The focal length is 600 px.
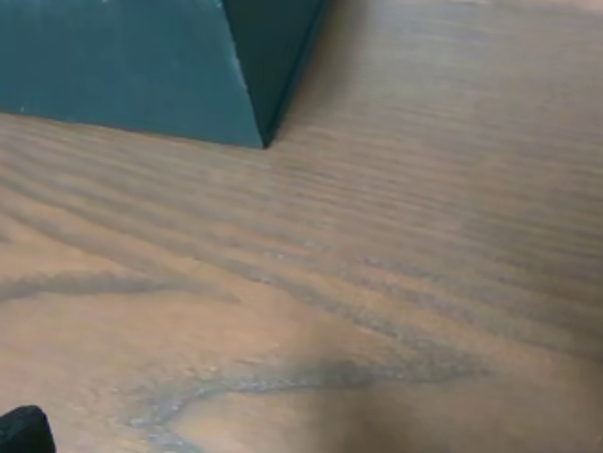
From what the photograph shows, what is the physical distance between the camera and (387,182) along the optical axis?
235mm

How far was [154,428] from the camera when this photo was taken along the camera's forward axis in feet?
0.64

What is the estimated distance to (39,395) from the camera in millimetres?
208

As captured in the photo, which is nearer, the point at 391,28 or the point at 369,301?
the point at 369,301

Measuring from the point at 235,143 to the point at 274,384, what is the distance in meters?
0.10

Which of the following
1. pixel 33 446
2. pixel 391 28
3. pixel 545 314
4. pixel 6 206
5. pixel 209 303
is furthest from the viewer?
pixel 391 28

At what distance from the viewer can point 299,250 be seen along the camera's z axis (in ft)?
0.74

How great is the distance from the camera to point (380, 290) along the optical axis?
211 millimetres

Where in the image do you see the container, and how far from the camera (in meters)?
[63, 0], 0.210 meters

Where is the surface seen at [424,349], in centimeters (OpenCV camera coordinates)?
(4.1, 4.1, 19.7)

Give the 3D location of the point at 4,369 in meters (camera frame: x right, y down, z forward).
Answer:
(-0.105, 0.051, 0.216)

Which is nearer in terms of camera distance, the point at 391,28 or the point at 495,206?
the point at 495,206

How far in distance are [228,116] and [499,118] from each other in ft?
0.37

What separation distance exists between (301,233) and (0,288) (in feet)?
0.39

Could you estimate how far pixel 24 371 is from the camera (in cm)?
21.4

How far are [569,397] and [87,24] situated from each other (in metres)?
0.21

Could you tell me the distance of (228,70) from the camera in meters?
0.22

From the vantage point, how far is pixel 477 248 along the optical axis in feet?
0.70
